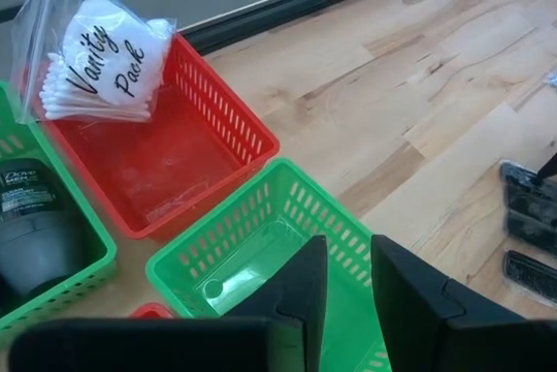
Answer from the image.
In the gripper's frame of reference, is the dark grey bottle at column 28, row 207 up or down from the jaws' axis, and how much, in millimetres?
Down: 24 mm.
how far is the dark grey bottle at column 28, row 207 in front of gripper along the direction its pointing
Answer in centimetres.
8.8 cm.
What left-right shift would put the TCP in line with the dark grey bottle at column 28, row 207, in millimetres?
Left: 190 mm.
